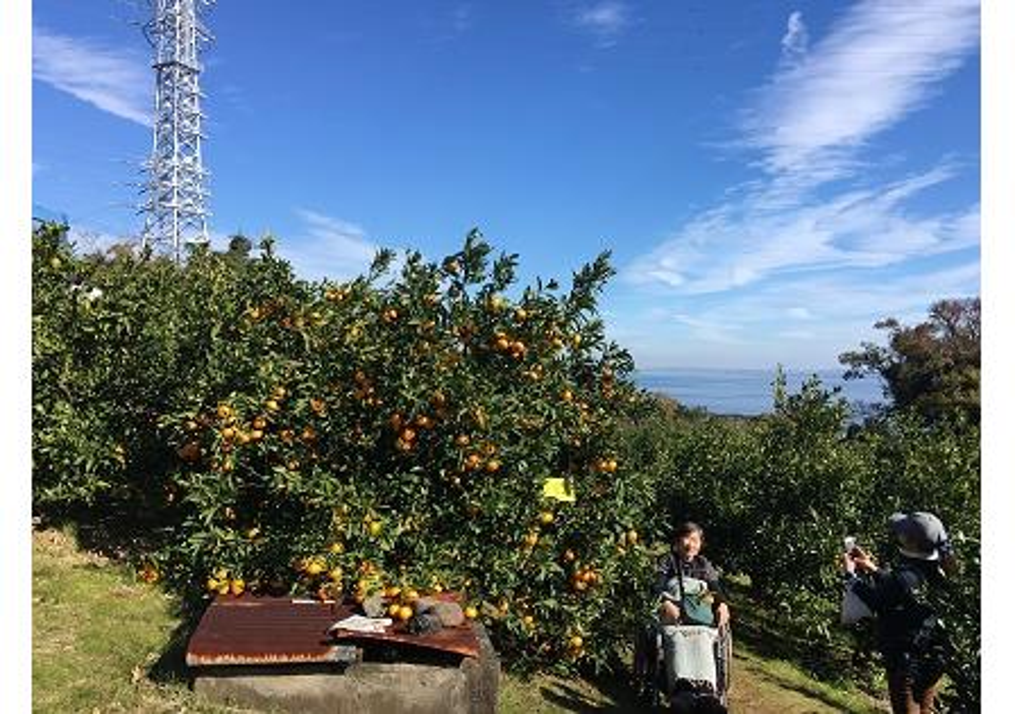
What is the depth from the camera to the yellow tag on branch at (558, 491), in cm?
645.7
